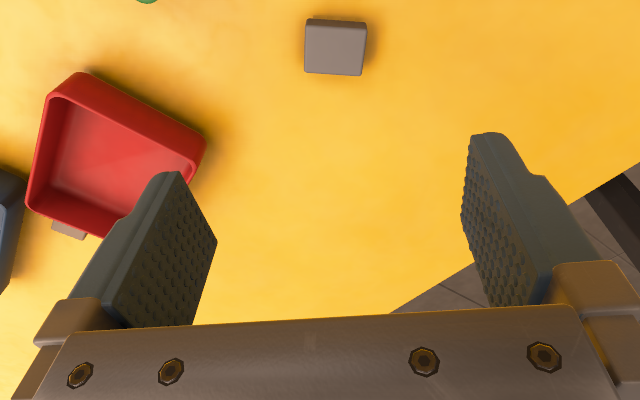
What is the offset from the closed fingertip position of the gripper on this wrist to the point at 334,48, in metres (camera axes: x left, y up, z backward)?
(-0.007, 0.092, -0.097)

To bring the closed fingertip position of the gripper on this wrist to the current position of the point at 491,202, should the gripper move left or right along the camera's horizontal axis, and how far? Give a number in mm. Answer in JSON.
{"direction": "right", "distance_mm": 43}

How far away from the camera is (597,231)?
1463 mm

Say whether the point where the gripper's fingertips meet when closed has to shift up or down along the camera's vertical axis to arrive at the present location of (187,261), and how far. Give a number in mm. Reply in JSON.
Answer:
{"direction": "down", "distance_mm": 22}

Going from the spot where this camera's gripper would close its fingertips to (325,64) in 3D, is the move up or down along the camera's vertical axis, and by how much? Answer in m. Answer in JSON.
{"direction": "up", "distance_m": 0.085}

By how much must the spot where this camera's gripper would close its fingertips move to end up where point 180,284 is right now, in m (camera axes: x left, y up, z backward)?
(0.047, -0.029, 0.013)

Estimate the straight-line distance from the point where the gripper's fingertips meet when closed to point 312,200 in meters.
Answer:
0.205

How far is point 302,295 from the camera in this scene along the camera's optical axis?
0.442 meters

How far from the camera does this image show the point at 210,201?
34.1 cm

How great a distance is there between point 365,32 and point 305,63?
0.136 feet

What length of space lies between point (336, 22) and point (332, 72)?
1.15 inches

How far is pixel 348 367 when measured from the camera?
2.35 inches

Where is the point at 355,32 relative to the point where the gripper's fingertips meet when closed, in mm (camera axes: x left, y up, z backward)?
(-19, 99, -90)

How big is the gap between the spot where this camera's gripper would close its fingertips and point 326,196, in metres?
0.201

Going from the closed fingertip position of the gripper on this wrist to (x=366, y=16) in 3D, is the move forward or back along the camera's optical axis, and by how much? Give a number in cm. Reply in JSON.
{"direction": "forward", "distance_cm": 9.7}

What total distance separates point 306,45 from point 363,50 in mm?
35

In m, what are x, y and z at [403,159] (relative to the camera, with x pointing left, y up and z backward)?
(-0.068, 0.033, -0.302)

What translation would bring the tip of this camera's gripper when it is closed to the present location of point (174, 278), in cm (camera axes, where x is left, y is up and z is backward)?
(4.7, -2.6, 1.7)

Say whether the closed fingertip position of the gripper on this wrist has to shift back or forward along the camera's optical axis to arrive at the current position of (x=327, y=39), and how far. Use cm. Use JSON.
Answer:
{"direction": "forward", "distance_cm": 9.3}

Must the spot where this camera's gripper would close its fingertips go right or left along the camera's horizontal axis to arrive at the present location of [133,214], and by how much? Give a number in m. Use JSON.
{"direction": "left", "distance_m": 0.058}
